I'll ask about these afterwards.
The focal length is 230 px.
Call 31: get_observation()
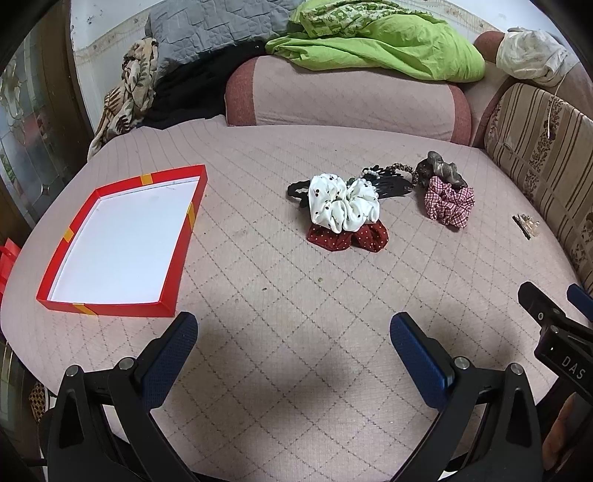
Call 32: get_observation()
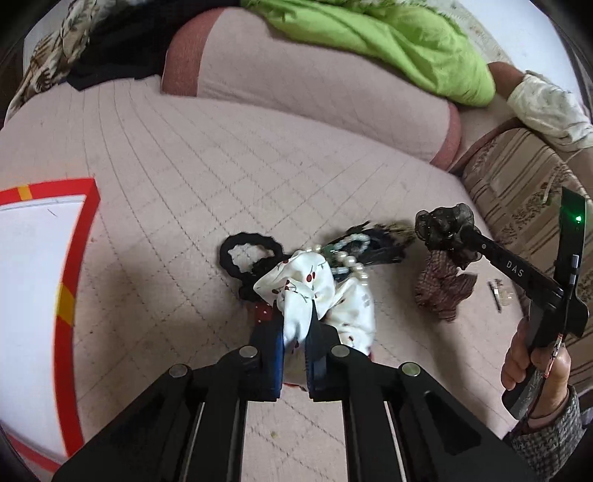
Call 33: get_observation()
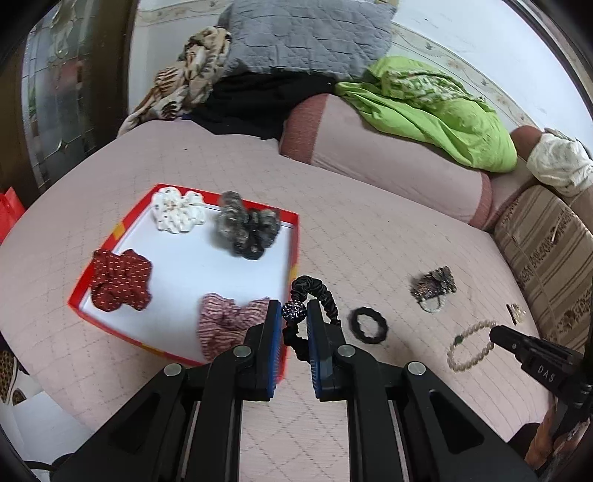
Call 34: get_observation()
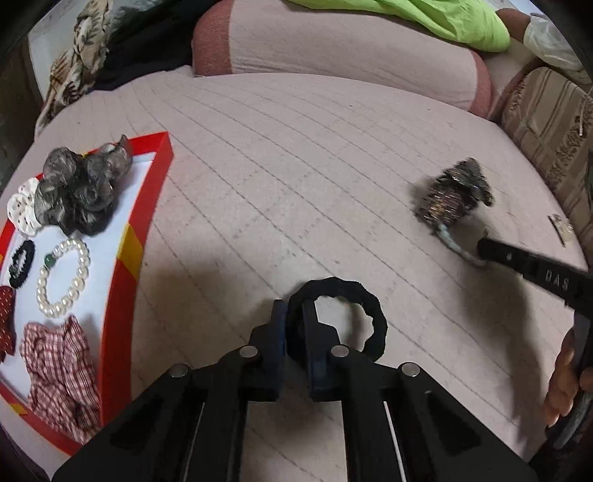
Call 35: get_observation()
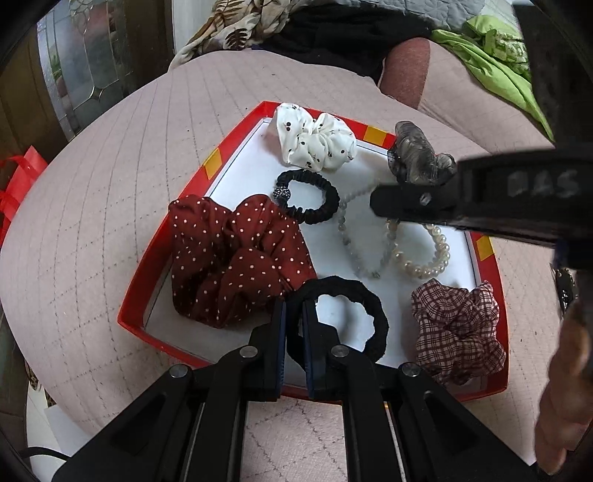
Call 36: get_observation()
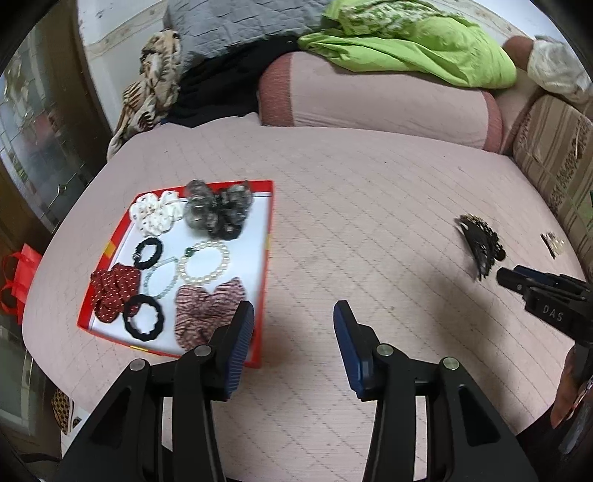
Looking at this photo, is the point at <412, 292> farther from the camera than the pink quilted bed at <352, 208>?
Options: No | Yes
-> No
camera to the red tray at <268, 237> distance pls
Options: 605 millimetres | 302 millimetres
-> 302 millimetres
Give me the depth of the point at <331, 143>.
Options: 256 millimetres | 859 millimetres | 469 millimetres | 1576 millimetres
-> 469 millimetres
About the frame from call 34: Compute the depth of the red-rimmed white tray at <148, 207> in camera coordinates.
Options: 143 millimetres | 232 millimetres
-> 143 millimetres
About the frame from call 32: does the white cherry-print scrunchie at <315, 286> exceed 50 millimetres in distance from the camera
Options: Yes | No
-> Yes
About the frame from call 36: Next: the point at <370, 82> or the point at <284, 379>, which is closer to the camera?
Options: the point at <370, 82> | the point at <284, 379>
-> the point at <284, 379>
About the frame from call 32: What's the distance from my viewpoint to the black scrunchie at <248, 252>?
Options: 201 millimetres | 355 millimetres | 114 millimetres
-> 201 millimetres
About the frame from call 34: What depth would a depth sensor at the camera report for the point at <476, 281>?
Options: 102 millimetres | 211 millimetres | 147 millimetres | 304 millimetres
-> 147 millimetres
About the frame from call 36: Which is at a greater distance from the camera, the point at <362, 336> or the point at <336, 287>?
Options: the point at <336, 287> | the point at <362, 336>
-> the point at <336, 287>
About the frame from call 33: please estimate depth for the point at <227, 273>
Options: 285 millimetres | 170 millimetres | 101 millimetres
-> 285 millimetres
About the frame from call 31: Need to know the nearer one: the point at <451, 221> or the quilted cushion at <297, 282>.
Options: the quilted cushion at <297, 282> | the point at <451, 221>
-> the quilted cushion at <297, 282>
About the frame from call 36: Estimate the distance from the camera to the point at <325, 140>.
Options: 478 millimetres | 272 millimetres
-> 478 millimetres
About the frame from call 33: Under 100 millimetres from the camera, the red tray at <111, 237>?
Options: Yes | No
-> No
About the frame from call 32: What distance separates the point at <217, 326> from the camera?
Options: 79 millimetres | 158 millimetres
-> 158 millimetres
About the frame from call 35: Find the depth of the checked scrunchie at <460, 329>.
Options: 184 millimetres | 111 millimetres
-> 111 millimetres
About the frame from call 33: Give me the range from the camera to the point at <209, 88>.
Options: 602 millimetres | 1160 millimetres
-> 602 millimetres
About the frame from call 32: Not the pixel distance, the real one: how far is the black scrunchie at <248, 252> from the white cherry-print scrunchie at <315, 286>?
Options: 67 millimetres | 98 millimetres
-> 98 millimetres
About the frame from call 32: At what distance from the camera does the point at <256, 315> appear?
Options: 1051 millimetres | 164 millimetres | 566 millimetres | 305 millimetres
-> 164 millimetres
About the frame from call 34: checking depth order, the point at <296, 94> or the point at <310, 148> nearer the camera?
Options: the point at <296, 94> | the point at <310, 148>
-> the point at <310, 148>
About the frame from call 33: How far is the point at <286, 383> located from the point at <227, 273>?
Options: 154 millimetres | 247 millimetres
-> 154 millimetres
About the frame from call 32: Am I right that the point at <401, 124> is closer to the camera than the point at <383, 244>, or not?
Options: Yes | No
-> No
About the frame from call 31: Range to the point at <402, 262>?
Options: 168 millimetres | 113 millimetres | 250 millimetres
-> 250 millimetres
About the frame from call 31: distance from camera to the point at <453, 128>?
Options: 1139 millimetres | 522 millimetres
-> 522 millimetres
